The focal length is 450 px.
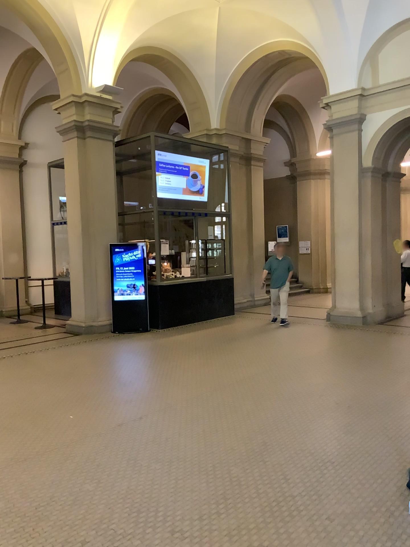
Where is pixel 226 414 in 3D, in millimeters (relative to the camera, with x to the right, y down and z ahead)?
(216, 1432, 4426)

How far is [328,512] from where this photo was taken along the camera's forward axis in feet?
9.10

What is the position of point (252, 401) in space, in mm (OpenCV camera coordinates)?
(502, 1409, 4770)

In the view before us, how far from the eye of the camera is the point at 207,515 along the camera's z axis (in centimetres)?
278

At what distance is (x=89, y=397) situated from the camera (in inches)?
196

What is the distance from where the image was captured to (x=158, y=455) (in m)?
3.59

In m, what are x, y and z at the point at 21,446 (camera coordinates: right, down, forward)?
(-1.53, 1.50, 3.80)

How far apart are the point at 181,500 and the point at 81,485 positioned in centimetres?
75

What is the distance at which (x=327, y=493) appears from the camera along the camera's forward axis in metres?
2.98

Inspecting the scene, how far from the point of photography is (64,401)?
486 cm

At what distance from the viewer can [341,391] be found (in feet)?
16.4

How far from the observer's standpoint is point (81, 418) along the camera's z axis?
4391mm

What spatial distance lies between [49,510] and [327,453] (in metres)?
2.05

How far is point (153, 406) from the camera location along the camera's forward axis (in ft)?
15.4
